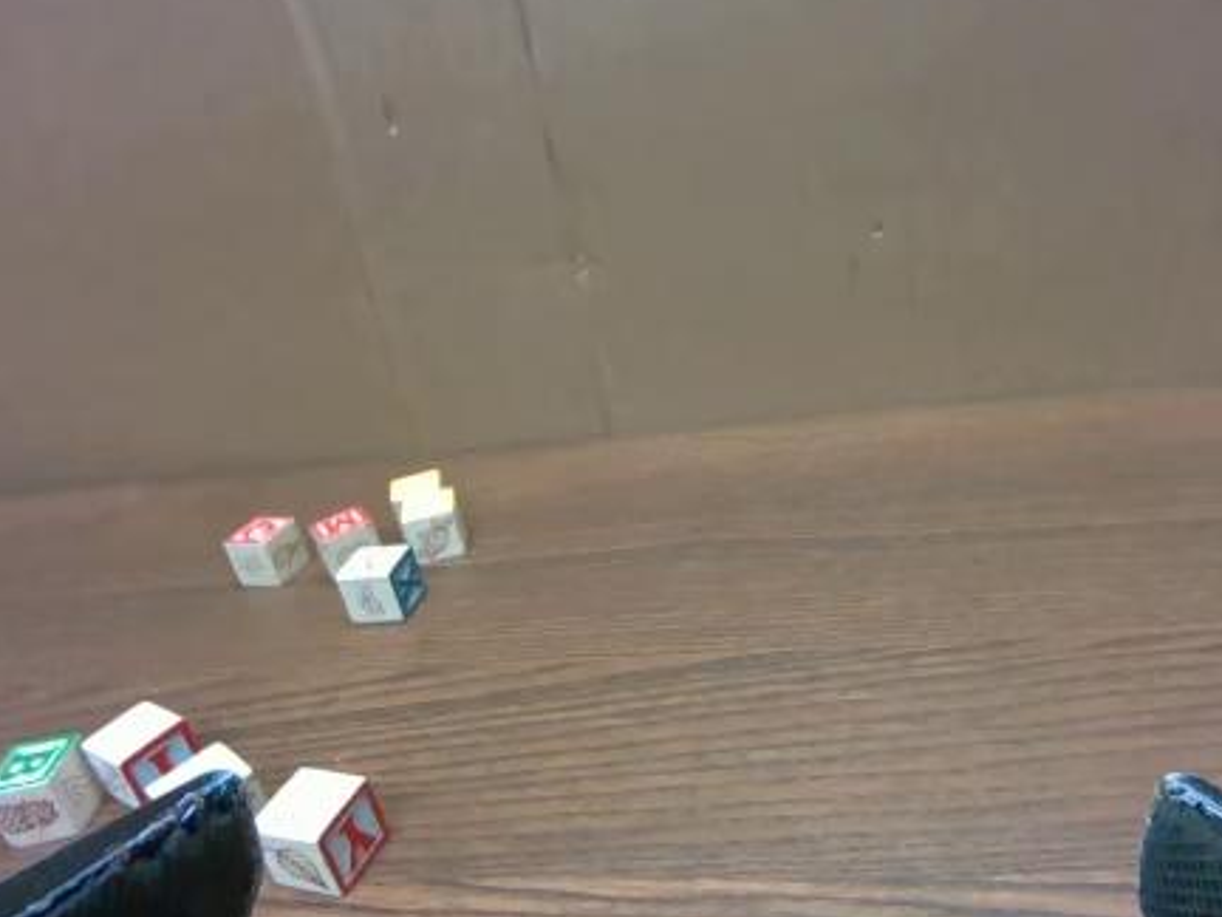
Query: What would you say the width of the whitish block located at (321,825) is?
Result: 4.1 centimeters
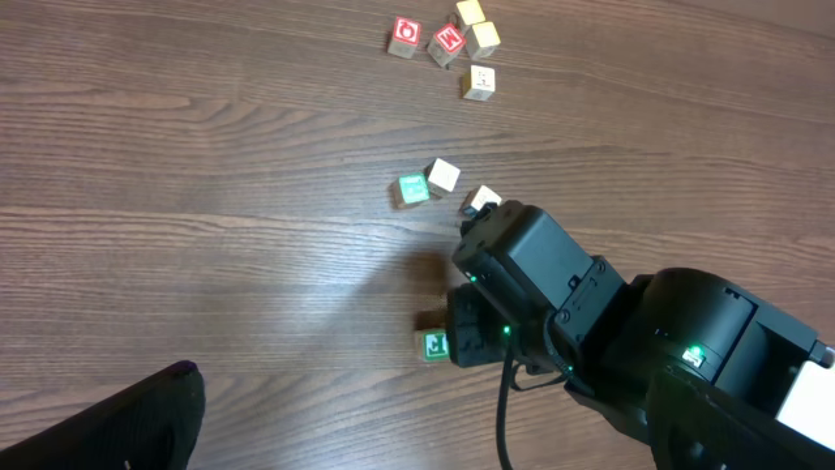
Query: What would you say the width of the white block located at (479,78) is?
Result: 3.9 centimeters
